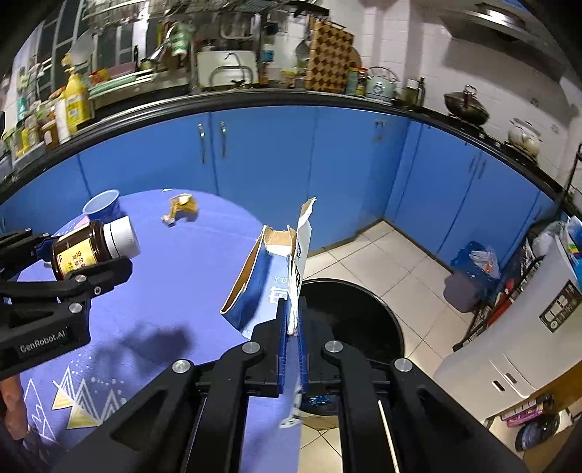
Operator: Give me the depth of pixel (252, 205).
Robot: 770 mm
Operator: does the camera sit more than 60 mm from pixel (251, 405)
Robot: yes
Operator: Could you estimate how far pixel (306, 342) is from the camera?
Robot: 81 mm
